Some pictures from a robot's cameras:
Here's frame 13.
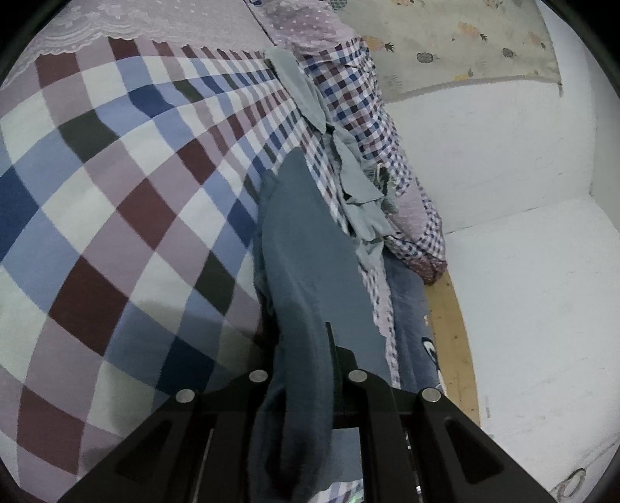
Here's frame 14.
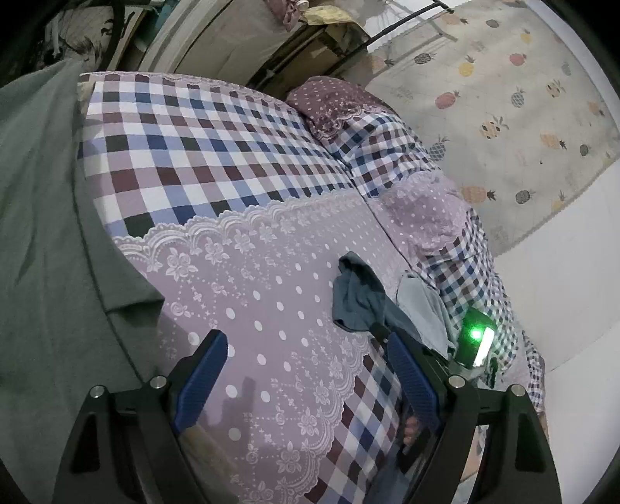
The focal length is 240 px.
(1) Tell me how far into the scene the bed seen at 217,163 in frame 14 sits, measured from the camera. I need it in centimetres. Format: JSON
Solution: {"answer_cm": 25.0}
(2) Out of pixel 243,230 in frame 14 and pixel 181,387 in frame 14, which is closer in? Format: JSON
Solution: {"answer": "pixel 181,387 in frame 14"}
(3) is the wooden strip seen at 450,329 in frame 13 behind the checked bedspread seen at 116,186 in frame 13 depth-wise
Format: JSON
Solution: {"answer": true}
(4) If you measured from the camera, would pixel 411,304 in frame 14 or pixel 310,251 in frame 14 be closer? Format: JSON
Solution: {"answer": "pixel 310,251 in frame 14"}
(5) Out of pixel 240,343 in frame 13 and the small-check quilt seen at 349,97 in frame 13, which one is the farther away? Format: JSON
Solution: {"answer": "small-check quilt seen at 349,97 in frame 13"}
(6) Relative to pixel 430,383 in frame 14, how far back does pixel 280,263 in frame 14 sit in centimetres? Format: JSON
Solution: {"answer_cm": 19.1}
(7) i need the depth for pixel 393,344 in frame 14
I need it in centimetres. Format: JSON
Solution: {"answer_cm": 10.1}
